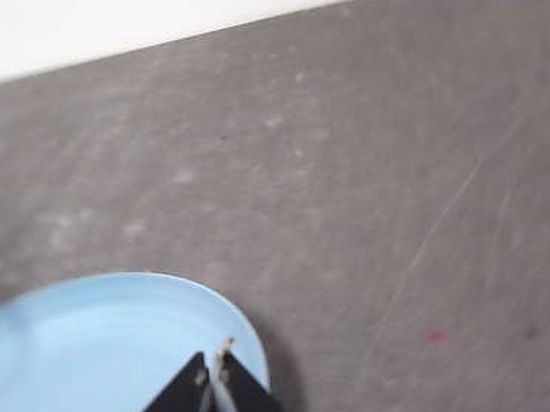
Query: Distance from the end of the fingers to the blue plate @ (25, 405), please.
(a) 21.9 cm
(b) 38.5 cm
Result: a
